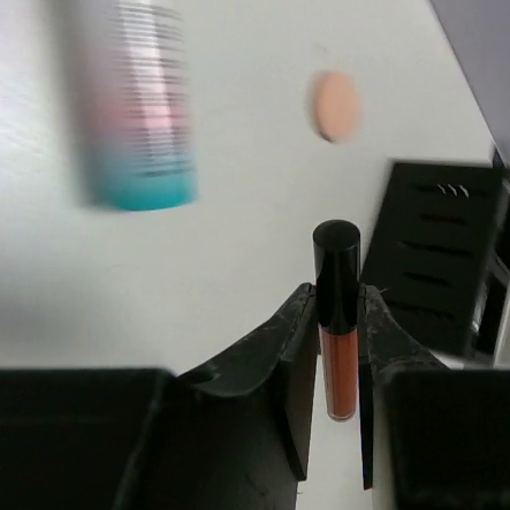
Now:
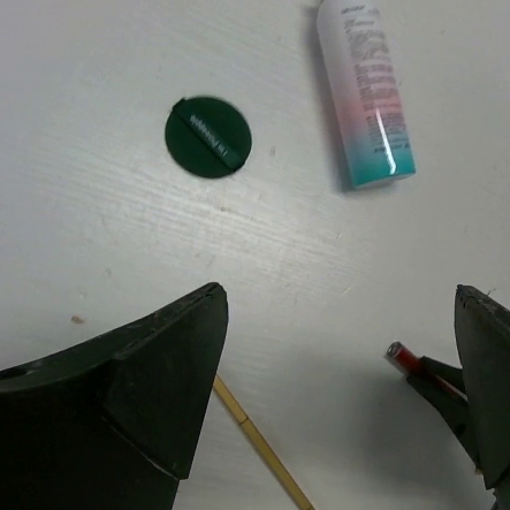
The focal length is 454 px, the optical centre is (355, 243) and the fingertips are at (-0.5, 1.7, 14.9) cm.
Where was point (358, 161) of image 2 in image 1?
[116, 179]
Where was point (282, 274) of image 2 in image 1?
out of view
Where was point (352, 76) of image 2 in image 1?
[115, 67]
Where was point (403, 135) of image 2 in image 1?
[178, 156]
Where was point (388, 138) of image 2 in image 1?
[157, 161]
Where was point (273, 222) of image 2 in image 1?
out of view
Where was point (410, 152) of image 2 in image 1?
[185, 175]
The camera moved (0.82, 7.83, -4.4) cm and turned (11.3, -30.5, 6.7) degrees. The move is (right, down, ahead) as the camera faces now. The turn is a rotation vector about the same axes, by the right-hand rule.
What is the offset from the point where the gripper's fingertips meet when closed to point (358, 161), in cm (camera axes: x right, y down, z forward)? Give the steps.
Same point in image 1: (116, 179)
Lens distortion: small
With the camera's turn undone = (116, 179) rotated by (-11.3, 30.5, -6.7) degrees = (377, 285)
Parallax in y = 285 − 161 = 124 px
Pixels from centre = 285 − 243 = 42 px
Depth = (focal length × move down − pixels from centre × move ahead) ÷ parallax = (454 × 7.83 − 42 × (-4.4)) ÷ 124 = (3554.82 − (-184.8)) ÷ 124 = 3739.62 ÷ 124 = 30.2 cm
Right of the camera = (x − centre x) × depth ÷ focal length = (358 − 355) × 30.2 ÷ 454 = 0.2 cm
Down from the camera = (y − centre y) × depth ÷ focal length = (161 − 243) × 30.2 ÷ 454 = -5.5 cm
Offset = (right, down, depth) − fingertips = (0.2, -5.5, 30.2) − (-0.5, 1.7, 14.9) = (0.7, -7.2, 15.3) cm
Between the fingers? no
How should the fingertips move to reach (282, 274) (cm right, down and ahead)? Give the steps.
Same point in image 1: out of view, so can't triangulate
Estimated depth ≈ 29.9 cm
Right of the camera = (x − centre x) × depth ÷ focal length = (282 − 355) × 29.9 ÷ 454 = -4.8 cm
Down from the camera = (y − centre y) × depth ÷ focal length = (274 − 243) × 29.9 ÷ 454 = 2.0 cm
Offset = (right, down, depth) − fingertips = (-4.8, 2.0, 29.9) − (-0.5, 1.7, 14.9) = (-4.3, 0.3, 15.0) cm
Between the fingers? no
